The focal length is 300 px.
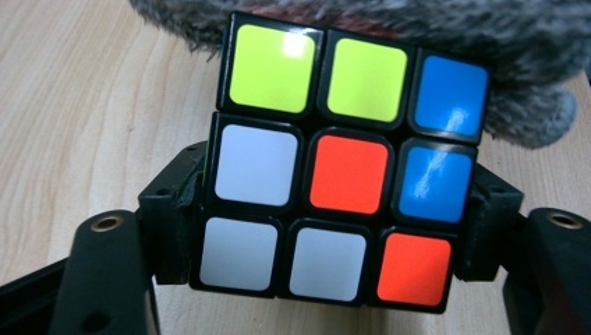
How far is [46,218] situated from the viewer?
13.7cm

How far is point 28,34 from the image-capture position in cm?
19.0

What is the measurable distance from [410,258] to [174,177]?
0.203 feet

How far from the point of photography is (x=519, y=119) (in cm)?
8.2

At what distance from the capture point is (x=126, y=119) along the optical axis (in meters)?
0.159

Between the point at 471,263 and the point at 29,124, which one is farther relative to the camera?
the point at 29,124

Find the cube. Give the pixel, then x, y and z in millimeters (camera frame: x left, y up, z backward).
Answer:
(342, 168), at (-11, 0, -70)

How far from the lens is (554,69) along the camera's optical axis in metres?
0.073

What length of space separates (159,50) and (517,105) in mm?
180

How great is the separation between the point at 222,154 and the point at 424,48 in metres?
0.051

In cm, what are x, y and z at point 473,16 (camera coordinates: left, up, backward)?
(-4.1, 3.5, -6.9)

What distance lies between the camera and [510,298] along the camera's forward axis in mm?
69

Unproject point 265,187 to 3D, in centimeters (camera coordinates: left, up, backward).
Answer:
(0.7, -0.5, -7.1)

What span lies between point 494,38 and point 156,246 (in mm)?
94

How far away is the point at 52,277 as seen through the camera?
64 mm

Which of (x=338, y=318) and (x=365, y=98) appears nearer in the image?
(x=365, y=98)

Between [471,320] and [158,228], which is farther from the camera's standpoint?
[471,320]

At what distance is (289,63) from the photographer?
6.6cm
